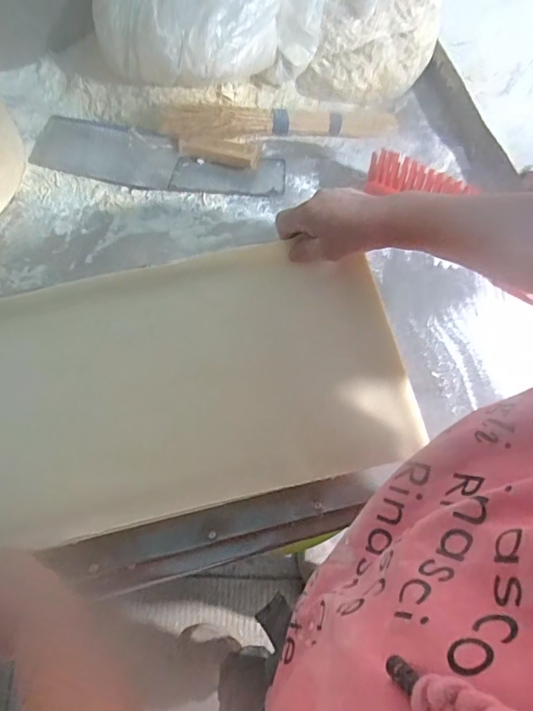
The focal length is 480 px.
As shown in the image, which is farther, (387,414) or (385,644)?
(387,414)

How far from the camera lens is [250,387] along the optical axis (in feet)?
1.59

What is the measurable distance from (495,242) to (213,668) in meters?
1.11

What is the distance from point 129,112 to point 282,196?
10.31 inches

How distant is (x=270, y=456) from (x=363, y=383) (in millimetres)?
118

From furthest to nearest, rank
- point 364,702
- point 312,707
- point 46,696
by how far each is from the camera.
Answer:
point 46,696 → point 312,707 → point 364,702

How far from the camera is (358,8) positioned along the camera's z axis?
0.70 metres

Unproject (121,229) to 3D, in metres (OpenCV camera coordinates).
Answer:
(-0.205, -0.178, 0.672)

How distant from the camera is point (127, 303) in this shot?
492mm

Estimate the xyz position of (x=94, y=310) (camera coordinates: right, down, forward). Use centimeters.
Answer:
(-17.7, -4.7, 49.1)

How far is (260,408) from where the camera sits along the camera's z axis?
48.0 cm

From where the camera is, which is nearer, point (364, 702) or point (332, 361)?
point (364, 702)

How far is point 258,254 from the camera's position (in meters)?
0.52

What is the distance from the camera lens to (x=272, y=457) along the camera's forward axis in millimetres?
467

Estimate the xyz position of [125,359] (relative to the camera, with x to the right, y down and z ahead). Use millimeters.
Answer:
(-143, 4, 484)

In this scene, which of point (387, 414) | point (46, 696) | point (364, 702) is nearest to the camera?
point (364, 702)

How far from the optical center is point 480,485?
0.816 ft

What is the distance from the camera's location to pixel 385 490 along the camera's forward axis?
0.955 ft

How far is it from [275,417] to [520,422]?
26.1cm

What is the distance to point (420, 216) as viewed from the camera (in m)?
0.43

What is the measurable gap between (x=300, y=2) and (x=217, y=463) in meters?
0.64

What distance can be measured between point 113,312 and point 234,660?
0.87 m

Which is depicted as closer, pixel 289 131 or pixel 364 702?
pixel 364 702
